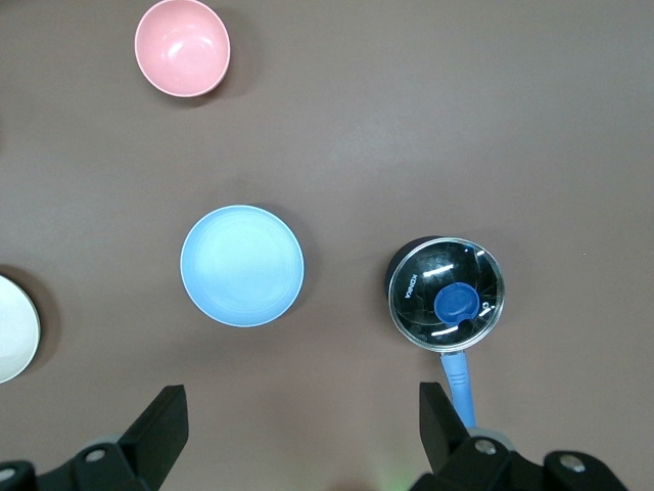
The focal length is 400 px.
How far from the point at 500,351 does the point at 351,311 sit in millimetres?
265

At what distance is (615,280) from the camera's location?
65.5 centimetres

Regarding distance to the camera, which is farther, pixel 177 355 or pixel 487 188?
pixel 177 355

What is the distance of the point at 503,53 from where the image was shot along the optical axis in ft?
1.991

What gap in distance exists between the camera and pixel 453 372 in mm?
600

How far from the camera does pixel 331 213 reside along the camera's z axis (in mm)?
645

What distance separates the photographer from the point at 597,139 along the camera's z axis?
2.048 ft

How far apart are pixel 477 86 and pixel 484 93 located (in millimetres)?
16

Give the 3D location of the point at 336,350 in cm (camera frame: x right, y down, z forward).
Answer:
(1.2, 17.6, 67.6)

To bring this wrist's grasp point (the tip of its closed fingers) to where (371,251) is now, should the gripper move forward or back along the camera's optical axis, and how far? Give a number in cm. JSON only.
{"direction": "forward", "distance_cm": 48.9}

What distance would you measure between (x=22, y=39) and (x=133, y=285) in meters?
0.417

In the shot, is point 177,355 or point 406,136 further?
point 177,355

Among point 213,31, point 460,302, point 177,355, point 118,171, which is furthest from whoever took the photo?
point 177,355

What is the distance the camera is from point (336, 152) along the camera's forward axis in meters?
0.631

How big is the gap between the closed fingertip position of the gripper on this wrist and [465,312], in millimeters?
428

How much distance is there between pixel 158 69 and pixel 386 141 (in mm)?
367

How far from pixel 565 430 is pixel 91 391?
0.838m

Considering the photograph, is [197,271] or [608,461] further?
[608,461]

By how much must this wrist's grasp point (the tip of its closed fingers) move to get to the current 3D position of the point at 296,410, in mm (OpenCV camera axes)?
(-46, 226, 526)

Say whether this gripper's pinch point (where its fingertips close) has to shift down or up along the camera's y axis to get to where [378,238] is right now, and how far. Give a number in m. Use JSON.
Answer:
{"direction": "up", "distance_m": 0.073}

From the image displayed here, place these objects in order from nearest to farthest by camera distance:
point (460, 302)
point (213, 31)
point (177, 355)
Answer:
point (460, 302) → point (213, 31) → point (177, 355)

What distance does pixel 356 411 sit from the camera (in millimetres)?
689

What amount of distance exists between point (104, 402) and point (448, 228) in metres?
0.666

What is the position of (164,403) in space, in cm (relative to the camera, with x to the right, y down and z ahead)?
(-5.6, 5.3, 13.3)

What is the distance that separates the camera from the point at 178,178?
63.9cm

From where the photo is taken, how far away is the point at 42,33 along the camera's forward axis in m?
0.608

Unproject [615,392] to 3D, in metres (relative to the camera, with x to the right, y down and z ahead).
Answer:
(0.498, 0.253, 0.682)
